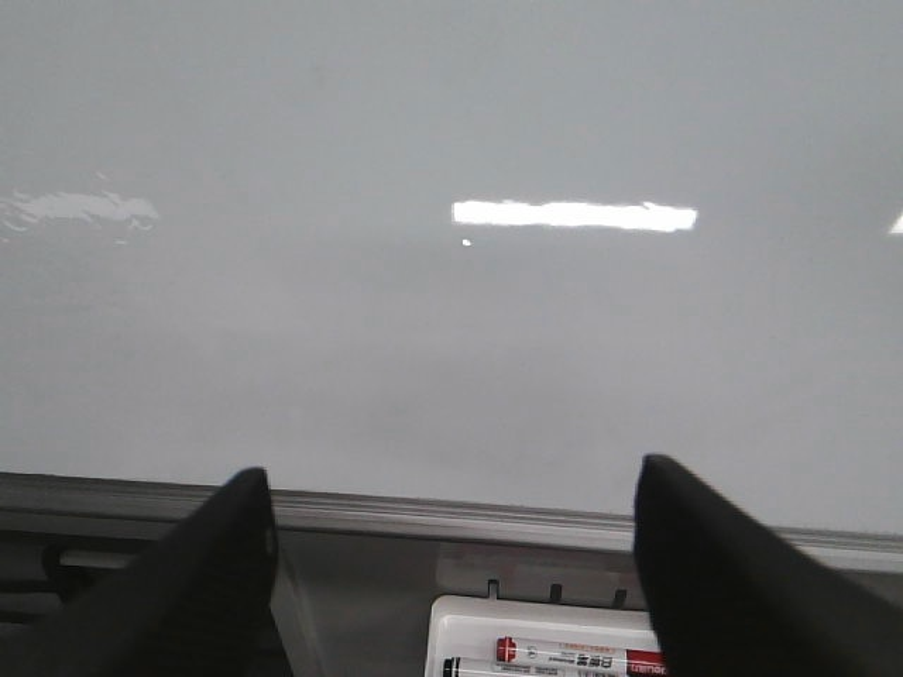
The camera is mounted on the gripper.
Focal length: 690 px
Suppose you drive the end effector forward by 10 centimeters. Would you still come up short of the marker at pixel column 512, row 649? yep
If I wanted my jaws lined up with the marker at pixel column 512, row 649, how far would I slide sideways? 3.7 centimeters right
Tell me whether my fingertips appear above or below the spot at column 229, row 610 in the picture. above
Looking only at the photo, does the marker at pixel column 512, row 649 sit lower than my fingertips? yep
